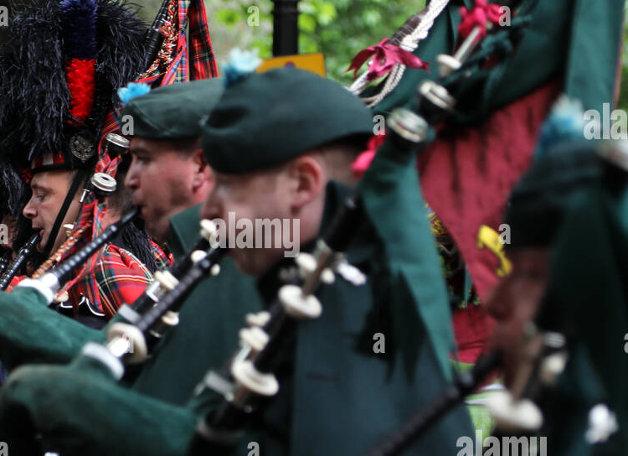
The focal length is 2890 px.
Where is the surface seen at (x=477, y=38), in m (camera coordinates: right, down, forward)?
(0.35, -0.41, 6.21)

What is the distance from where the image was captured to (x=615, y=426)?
13.6ft

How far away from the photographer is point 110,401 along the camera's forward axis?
522 centimetres

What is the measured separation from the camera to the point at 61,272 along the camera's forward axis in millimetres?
7409

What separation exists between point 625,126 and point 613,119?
80cm

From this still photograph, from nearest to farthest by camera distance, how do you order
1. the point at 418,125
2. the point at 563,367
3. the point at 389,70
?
the point at 563,367 → the point at 418,125 → the point at 389,70

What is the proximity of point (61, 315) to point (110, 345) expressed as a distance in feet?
3.58

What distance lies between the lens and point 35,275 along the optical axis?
8.62 metres

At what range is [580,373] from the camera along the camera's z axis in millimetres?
3984

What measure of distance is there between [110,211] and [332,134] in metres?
3.19

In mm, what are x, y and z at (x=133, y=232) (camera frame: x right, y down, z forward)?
(-565, 14, 9022)

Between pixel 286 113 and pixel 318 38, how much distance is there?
35832mm

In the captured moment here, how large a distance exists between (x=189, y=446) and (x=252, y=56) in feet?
3.19

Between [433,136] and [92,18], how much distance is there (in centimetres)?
414

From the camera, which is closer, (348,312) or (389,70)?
(348,312)

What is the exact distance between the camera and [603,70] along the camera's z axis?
18.9 ft

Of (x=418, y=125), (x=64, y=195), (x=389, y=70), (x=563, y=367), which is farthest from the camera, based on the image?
(x=64, y=195)

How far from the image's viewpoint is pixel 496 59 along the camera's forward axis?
20.0 ft

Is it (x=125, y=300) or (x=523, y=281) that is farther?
(x=125, y=300)

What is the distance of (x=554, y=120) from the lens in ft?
14.1

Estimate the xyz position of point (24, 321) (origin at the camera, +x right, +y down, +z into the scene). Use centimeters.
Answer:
(-68, 22, 677)

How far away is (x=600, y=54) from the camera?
18.9 ft

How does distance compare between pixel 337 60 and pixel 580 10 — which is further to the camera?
pixel 337 60
